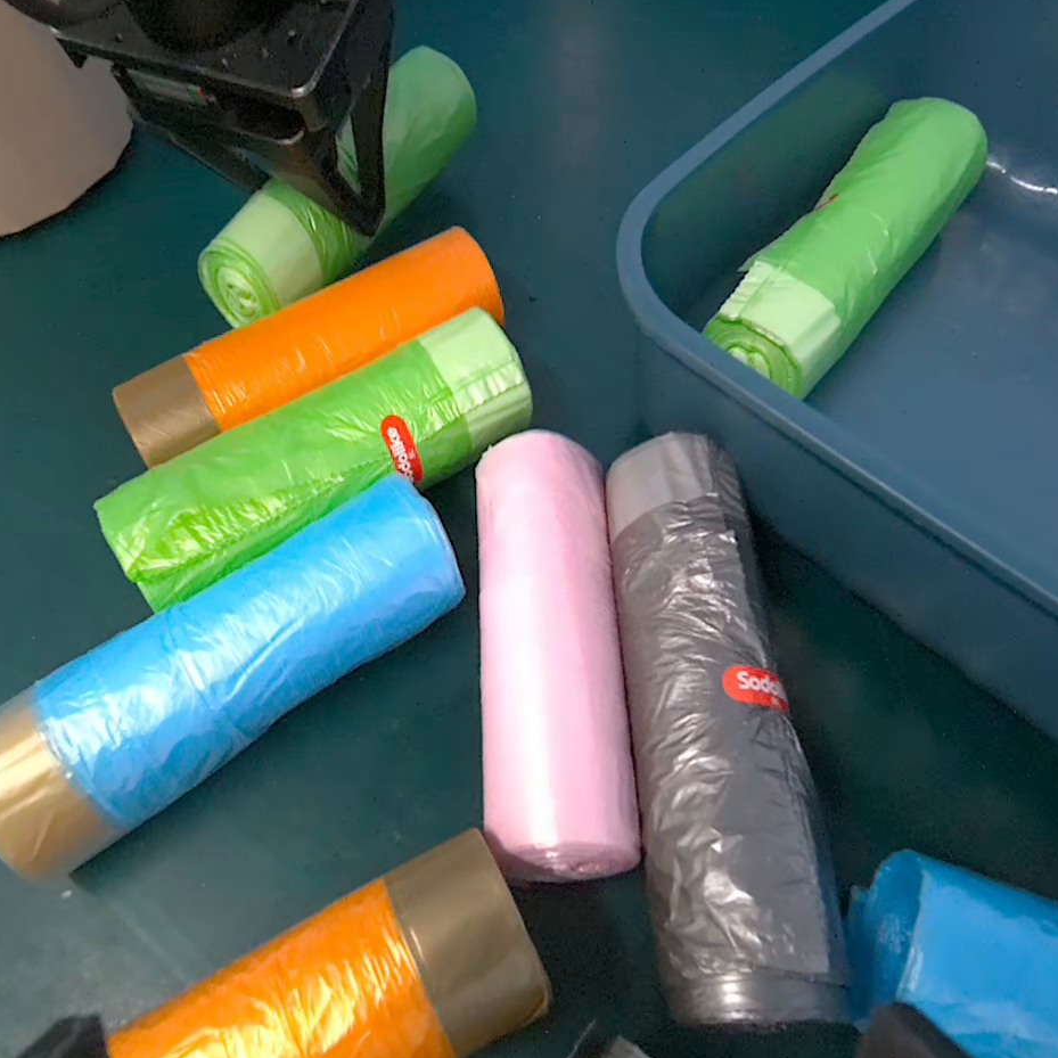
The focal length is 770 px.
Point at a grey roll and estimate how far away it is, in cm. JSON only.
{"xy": [743, 890], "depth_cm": 17.9}
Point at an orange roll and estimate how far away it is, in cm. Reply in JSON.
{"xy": [318, 339], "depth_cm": 28.7}
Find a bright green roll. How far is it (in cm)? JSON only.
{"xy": [811, 292], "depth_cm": 26.7}
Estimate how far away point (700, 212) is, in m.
0.271
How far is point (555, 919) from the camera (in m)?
0.221
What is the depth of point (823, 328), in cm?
26.6
